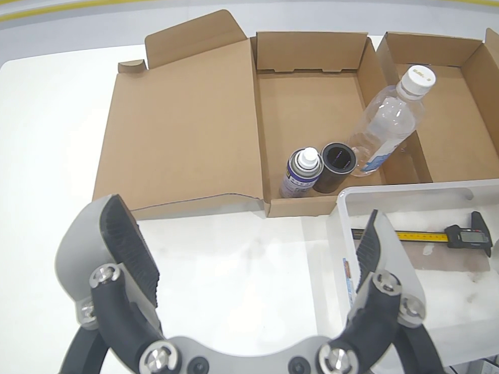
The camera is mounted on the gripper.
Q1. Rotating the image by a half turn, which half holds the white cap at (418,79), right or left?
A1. left

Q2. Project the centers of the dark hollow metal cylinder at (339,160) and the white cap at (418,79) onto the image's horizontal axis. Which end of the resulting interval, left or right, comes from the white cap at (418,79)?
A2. right

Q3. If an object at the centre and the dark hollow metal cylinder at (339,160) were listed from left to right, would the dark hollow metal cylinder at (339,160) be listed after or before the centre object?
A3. after

